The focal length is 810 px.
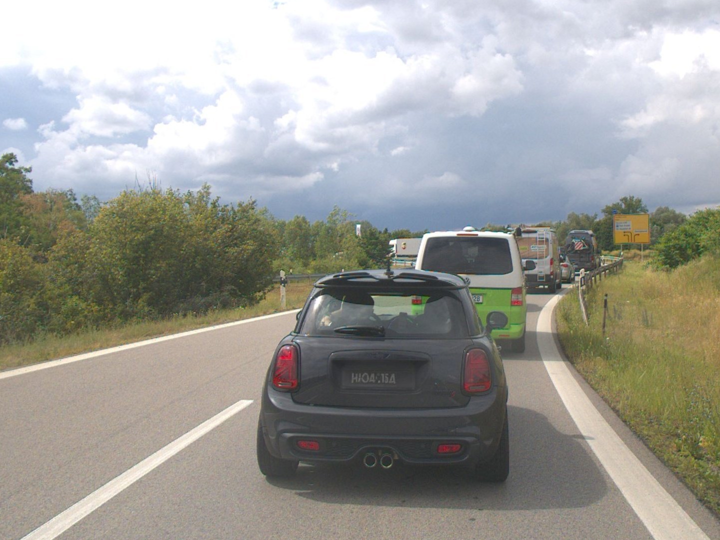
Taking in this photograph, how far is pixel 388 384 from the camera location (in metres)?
5.45

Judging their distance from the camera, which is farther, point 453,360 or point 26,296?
point 26,296

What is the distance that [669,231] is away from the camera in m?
67.8

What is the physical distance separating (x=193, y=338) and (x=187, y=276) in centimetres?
1542

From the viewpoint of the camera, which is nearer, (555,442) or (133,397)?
(555,442)

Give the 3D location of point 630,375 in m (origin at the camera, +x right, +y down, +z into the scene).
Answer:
(3.30, 1.23, 9.68)

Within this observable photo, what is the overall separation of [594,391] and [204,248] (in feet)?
75.7

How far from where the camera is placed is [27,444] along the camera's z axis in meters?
6.83

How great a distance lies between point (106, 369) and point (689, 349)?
31.5 feet

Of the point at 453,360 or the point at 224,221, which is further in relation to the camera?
the point at 224,221

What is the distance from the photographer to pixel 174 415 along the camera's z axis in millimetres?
8001

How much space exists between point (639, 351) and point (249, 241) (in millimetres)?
24041

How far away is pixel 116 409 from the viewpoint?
8.29 metres

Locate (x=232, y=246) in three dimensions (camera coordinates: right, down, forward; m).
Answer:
(-5.10, -0.91, 32.90)

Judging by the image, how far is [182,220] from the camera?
92.4 feet

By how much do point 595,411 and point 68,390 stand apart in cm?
594

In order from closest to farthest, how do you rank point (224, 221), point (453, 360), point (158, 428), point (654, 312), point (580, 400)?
point (453, 360) → point (158, 428) → point (580, 400) → point (654, 312) → point (224, 221)

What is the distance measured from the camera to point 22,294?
23.5 meters

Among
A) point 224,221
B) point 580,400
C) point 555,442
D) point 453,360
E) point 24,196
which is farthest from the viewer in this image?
point 24,196

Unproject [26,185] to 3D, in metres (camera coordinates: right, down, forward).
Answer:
(-29.21, -7.10, 73.01)

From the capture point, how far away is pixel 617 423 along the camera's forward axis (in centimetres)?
746

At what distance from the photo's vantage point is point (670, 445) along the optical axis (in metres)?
6.74

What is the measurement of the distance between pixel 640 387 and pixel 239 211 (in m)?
25.6
